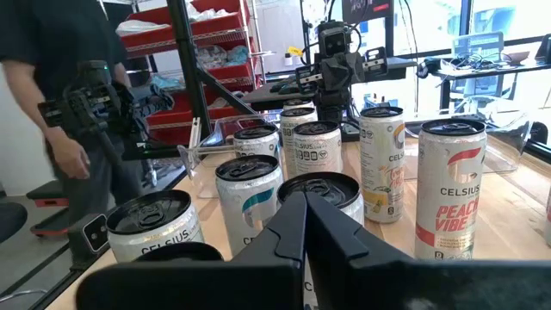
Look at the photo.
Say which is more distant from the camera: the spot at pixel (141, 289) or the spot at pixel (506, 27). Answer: the spot at pixel (506, 27)
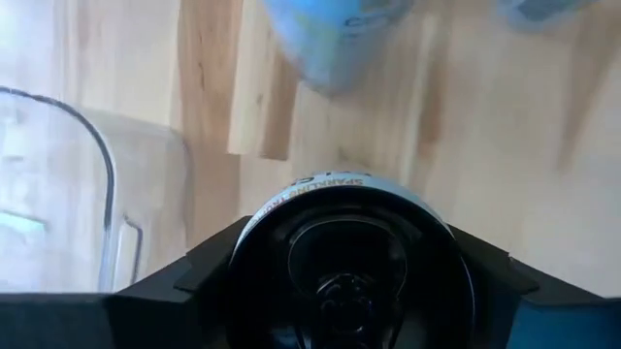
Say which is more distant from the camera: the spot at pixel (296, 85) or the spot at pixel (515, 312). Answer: the spot at pixel (296, 85)
